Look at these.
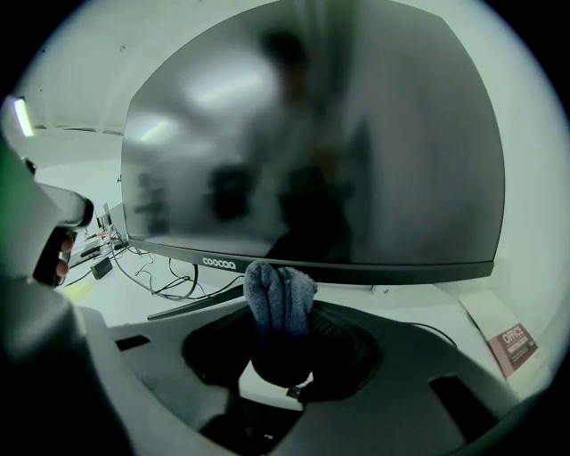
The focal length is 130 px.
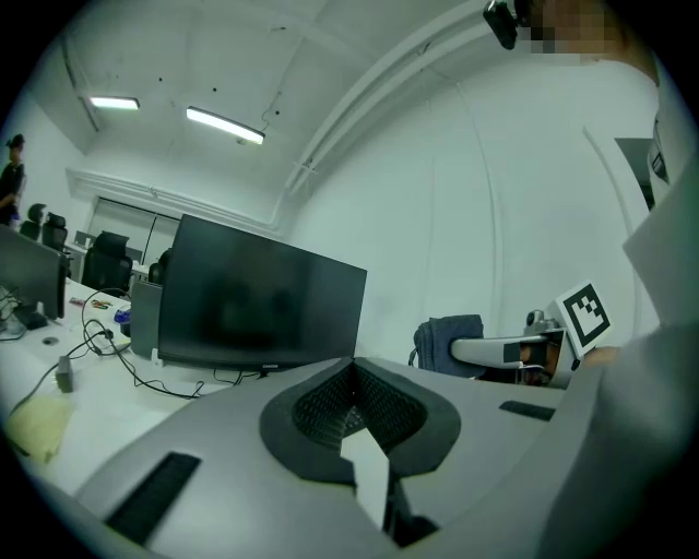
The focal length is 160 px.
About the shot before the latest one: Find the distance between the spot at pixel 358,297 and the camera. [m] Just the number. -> 0.217
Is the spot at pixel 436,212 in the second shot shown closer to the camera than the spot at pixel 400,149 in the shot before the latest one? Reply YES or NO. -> NO
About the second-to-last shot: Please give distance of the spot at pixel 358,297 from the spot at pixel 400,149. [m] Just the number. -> 0.238
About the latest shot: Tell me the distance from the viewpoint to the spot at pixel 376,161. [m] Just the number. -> 1.338
